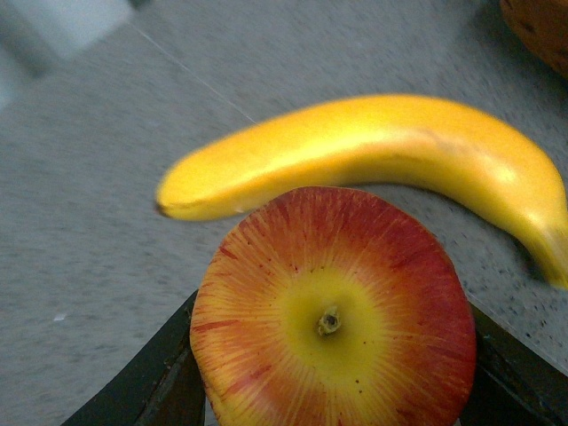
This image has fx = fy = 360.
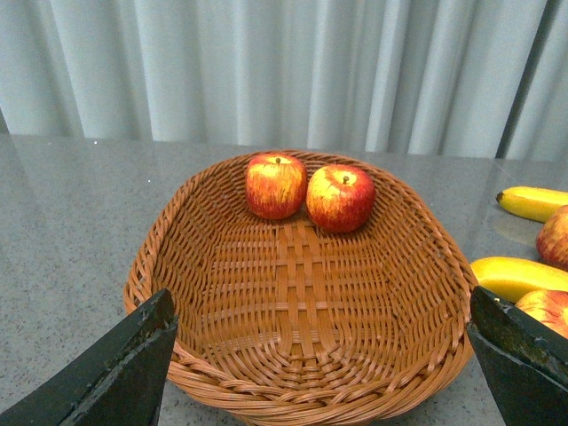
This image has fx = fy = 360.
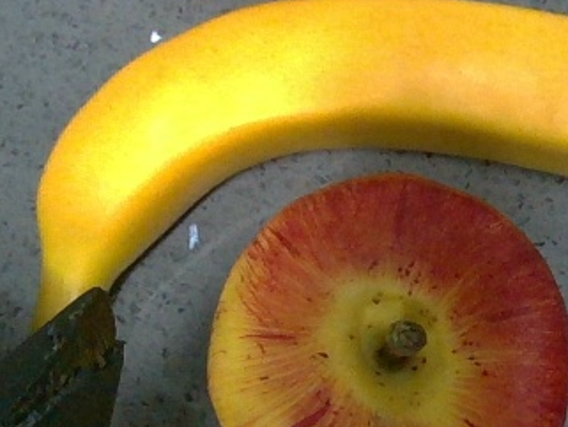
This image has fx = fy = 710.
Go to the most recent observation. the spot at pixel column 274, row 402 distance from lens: 12.0 cm
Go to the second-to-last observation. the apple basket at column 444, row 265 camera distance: 26.0 cm
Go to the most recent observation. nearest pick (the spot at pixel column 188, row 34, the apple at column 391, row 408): The apple at column 391, row 408
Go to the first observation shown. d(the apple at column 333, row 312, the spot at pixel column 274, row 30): 24.9 cm
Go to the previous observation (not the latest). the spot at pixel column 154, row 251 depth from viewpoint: 25.5 cm
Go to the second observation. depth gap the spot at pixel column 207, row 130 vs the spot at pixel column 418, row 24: 12.6 cm
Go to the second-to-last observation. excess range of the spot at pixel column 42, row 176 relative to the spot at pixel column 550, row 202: 9.6 cm
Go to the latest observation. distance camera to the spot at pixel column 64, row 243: 18.3 cm
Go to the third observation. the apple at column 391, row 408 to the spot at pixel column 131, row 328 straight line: 10.0 cm
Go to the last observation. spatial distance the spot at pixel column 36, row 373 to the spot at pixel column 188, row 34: 11.6 cm
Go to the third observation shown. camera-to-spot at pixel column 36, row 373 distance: 8.2 cm
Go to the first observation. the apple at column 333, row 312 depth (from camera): 6.9 cm
